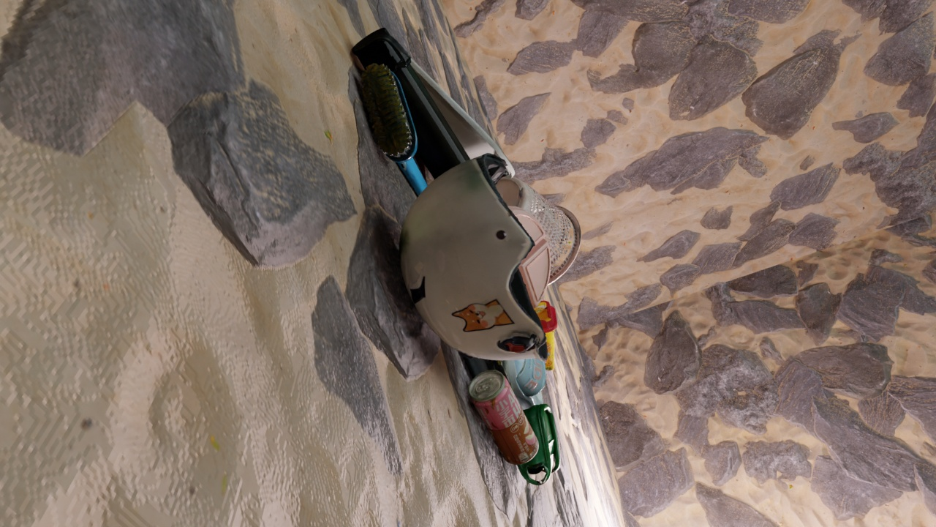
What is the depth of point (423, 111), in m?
0.99
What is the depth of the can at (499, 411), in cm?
96.1
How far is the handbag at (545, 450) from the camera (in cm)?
112.0
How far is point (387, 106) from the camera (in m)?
0.92
